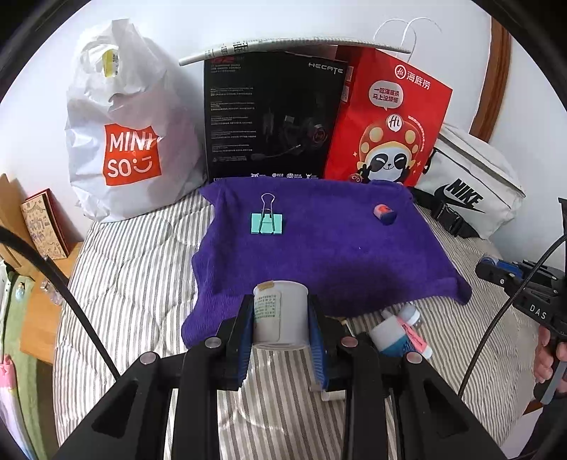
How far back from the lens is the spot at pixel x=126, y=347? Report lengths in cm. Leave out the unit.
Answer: 17.3
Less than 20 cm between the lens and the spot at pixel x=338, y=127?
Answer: no
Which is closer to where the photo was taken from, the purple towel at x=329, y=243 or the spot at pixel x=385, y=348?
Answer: spot at pixel x=385, y=348
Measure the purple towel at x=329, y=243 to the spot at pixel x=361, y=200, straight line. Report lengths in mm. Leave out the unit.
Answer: 123
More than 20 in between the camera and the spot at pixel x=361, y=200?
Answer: no
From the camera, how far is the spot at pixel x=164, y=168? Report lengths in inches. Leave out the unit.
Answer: 9.9
